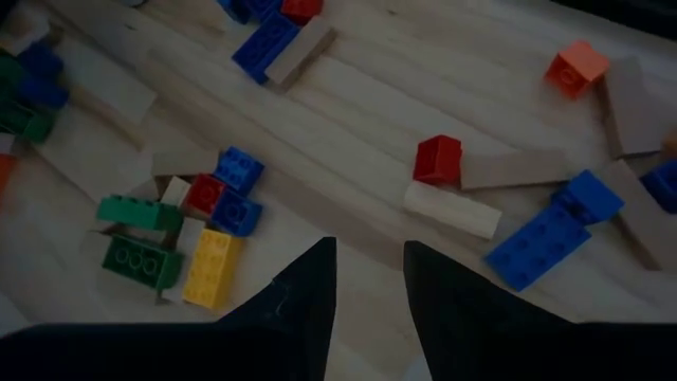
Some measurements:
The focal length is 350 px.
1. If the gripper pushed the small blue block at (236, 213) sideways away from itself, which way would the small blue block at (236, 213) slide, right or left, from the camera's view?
left
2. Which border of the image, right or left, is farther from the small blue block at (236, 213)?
right
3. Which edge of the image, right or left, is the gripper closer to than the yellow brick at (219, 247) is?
right
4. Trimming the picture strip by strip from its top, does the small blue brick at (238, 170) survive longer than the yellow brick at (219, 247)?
no
